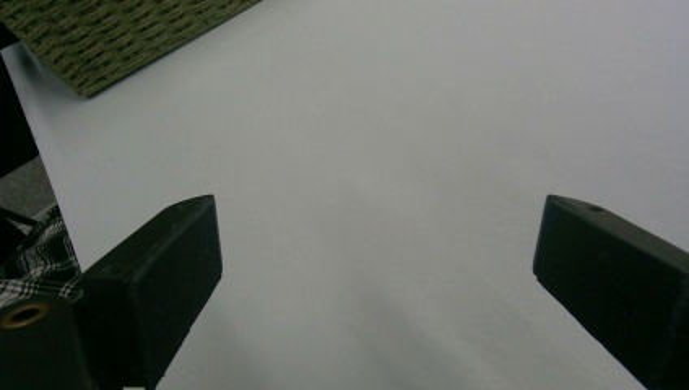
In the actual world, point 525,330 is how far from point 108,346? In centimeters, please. About 17.6 cm apart.
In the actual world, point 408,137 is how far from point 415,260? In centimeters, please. About 9.1 cm apart.
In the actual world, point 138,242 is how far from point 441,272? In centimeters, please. About 16.0 cm apart.
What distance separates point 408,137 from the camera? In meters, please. About 0.248 m.
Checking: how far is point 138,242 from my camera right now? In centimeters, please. 7.0 cm or so.
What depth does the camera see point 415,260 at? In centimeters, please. Roughly 20.1 cm from the viewpoint.
